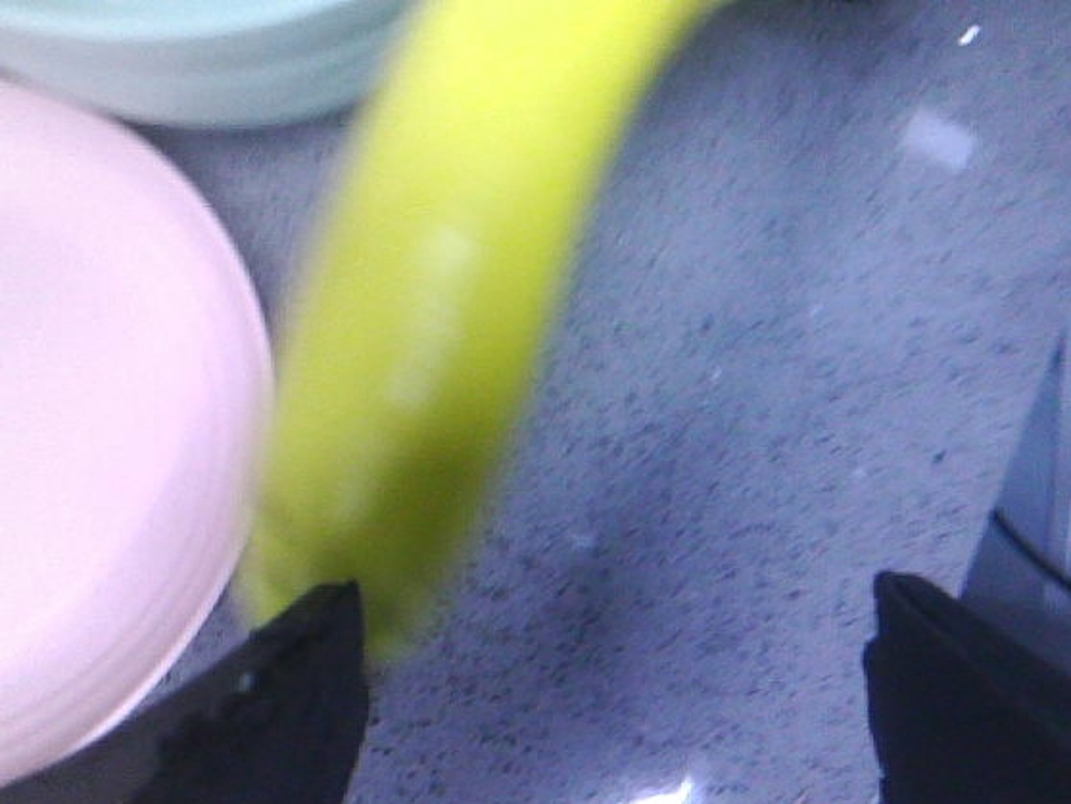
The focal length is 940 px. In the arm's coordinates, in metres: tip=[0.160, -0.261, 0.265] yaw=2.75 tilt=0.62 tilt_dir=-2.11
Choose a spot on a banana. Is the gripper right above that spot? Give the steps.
Banana: pixel (432, 283)
Spot straight below the gripper: (538, 674)
Error right in the picture ~ -0.026 m
Error up in the picture ~ 0.052 m
Picture right, in the arm's axes = (cos(yaw), sin(yaw)) = (cos(2.75), sin(2.75)) = (-0.924, 0.382)
Picture up, in the arm's axes = (-sin(yaw), cos(yaw)) = (-0.382, -0.924)
Move = error right * picture right + error up * picture up = -0.026 * (-0.924, 0.382) + 0.052 * (-0.382, -0.924) = (0.004, -0.058) m
New position = tip + move = (0.160, -0.261) + (0.004, -0.058) = (0.164, -0.319) m
Length of the move = sqrt(0.004**2 + (-0.058)**2) = 0.058 m
Lined up (within 0.02 m)? 0.058 >= 0.02, so no
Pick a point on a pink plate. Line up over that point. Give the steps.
Pink plate: pixel (135, 344)
Spot straight below the gripper: (538, 674)
Error right in the picture ~ -0.117 m
Error up in the picture ~ 0.086 m
Picture right, in the arm's axes = (cos(yaw), sin(yaw)) = (cos(2.75), sin(2.75)) = (-0.924, 0.382)
Picture up, in the arm's axes = (-sin(yaw), cos(yaw)) = (-0.382, -0.924)
Move = error right * picture right + error up * picture up = -0.117 * (-0.924, 0.382) + 0.086 * (-0.382, -0.924) = (0.075, -0.124) m
New position = tip + move = (0.160, -0.261) + (0.075, -0.124) = (0.235, -0.385) m
Length of the move = sqrt(0.075**2 + (-0.124)**2) = 0.145 m
Already lined up (within 0.02 m)? 0.145 >= 0.02, so no
